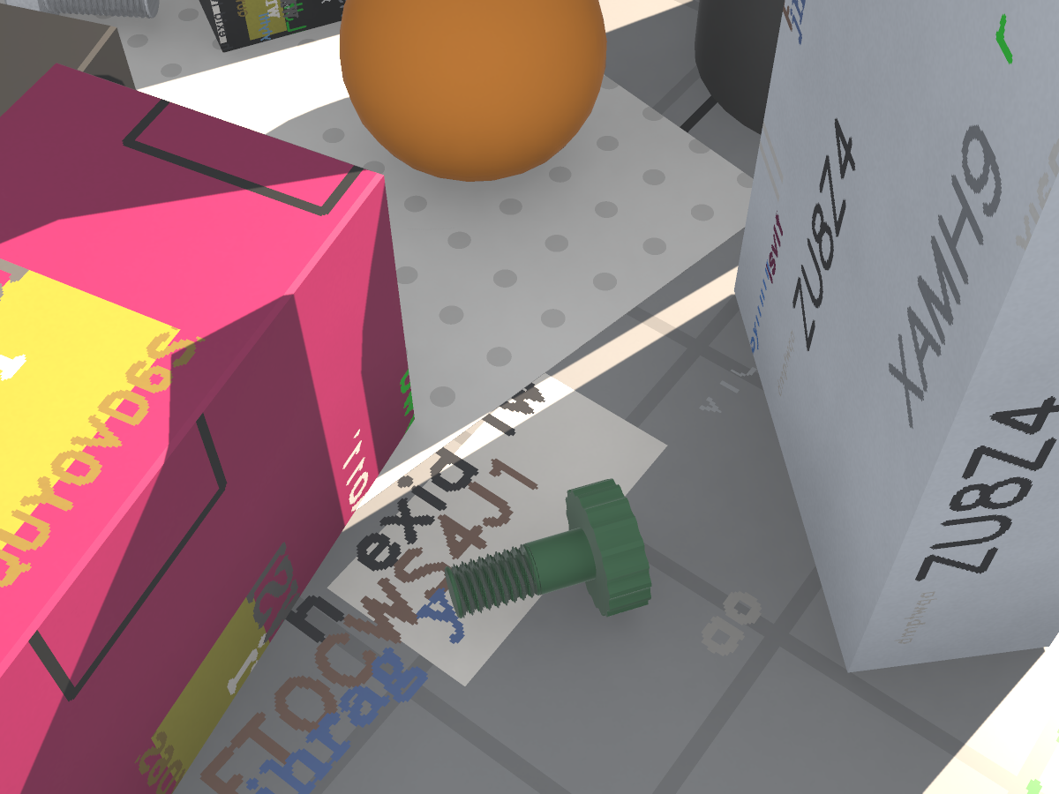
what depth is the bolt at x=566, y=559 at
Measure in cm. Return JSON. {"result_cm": 24.2}
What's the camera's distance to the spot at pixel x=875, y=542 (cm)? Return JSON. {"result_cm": 22.1}
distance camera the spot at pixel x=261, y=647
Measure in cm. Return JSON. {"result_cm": 24.6}
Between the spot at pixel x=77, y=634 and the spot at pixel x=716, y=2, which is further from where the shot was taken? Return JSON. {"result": "spot at pixel x=716, y=2"}
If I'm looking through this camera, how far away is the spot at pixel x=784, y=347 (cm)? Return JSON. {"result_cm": 26.3}
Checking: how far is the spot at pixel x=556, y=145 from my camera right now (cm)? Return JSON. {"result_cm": 30.1}
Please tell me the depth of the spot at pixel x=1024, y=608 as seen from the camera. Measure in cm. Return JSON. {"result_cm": 23.3}
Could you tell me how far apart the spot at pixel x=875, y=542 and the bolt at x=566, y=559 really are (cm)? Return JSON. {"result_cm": 5.4}
